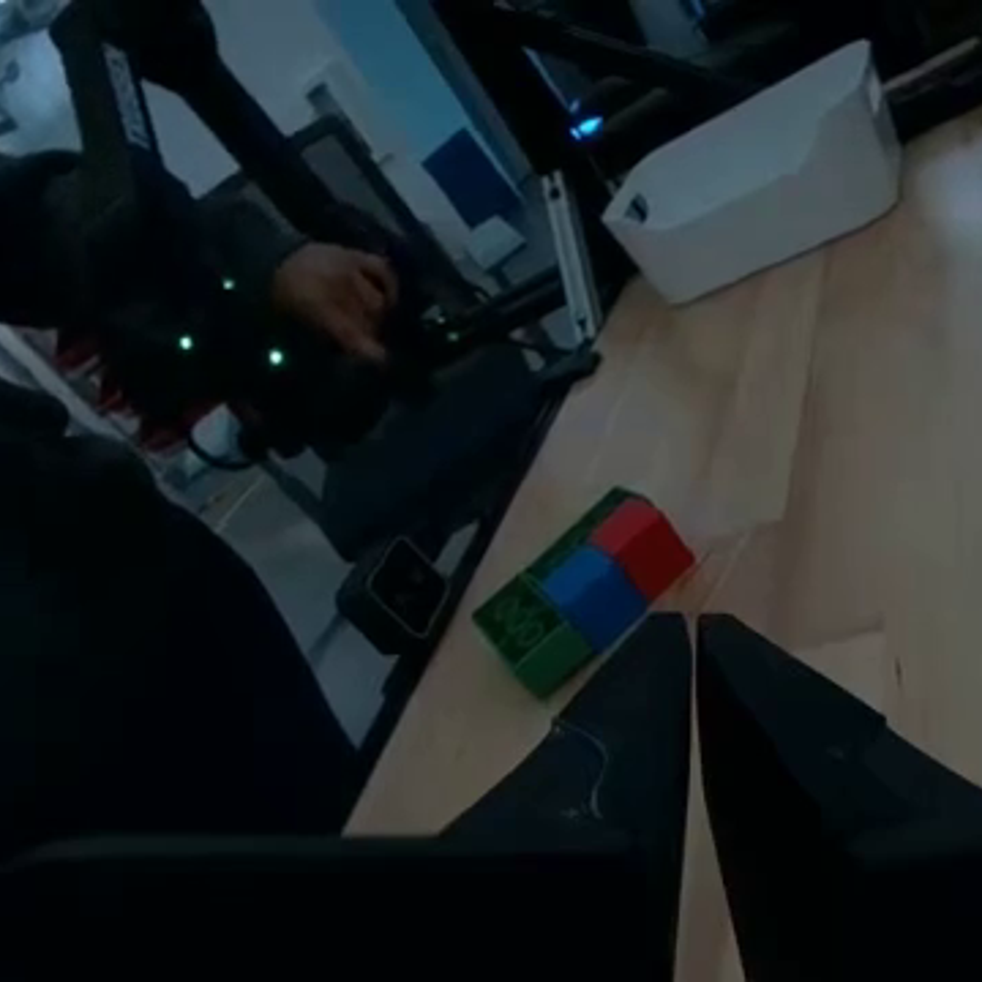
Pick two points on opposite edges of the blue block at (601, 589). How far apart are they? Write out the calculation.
Physical span ≈ 3.1 cm
Edge pixels: (568, 620), (623, 571)
Apparent span = √((623 - 568)² + (620 - 571)²) = 74 px
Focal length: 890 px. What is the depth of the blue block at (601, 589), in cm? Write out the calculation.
Distance from the camera = focal length × physical span / apparent span = 890 × 3.1 / 74 = 37.3 cm
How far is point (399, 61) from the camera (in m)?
5.047
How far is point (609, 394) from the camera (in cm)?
59.9
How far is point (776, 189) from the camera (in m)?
0.571
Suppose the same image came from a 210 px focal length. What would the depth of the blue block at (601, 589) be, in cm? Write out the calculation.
Distance from the camera = focal length × physical span / apparent span = 210 × 3.1 / 74 = 8.8 cm
